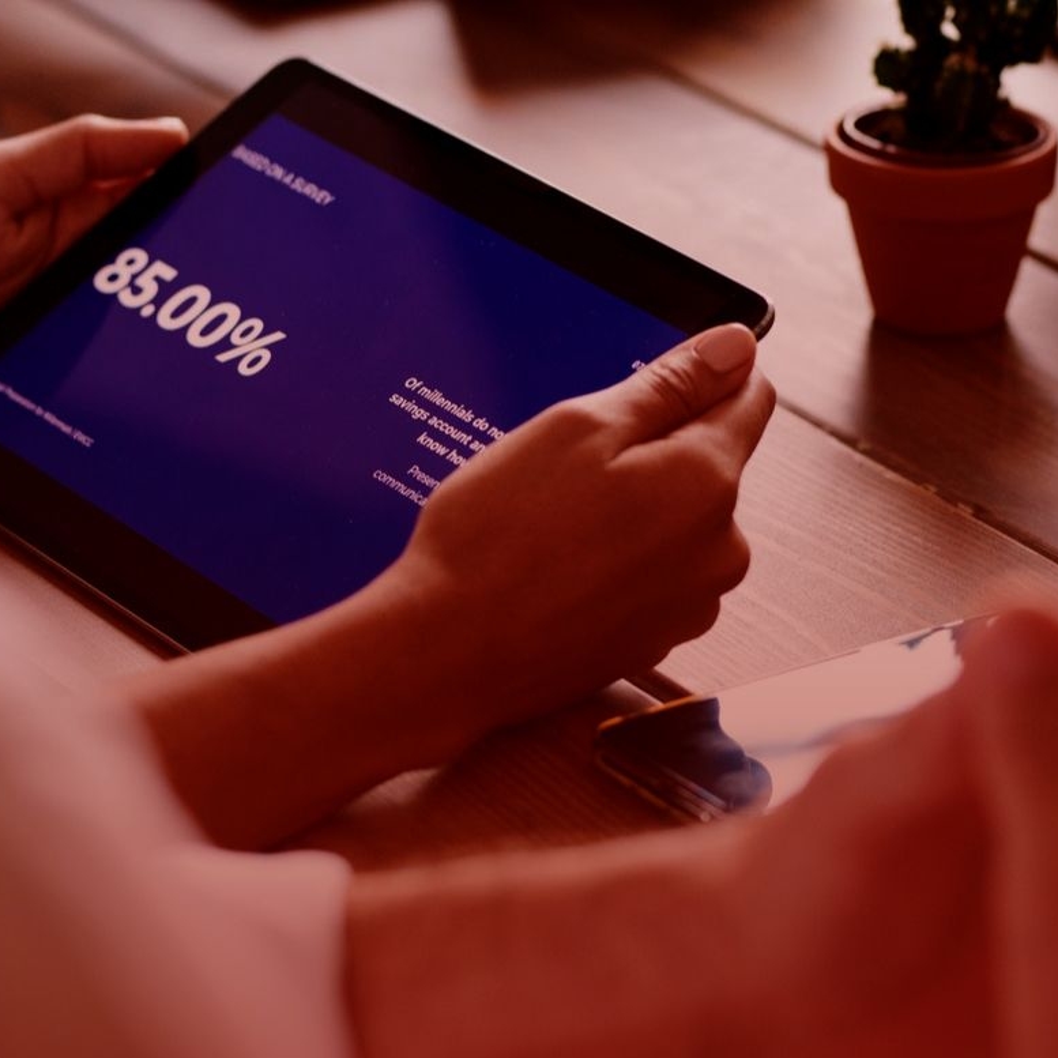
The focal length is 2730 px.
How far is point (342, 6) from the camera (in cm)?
103.4
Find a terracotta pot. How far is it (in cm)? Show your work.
Pixel: (940, 223)
Edges: (832, 187), (1023, 249)
Size in pixels = sqrt((1023 - 832)^2 + (249 - 187)^2) = 201 px
Actual size: about 5.7 cm
Depth = focal length * actual size / size in pixels = 2730 * 5.7 / 201 = 77.4 cm
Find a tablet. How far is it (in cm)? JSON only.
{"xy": [286, 358], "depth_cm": 71.8}
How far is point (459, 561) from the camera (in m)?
0.649
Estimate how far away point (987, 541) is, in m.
0.716
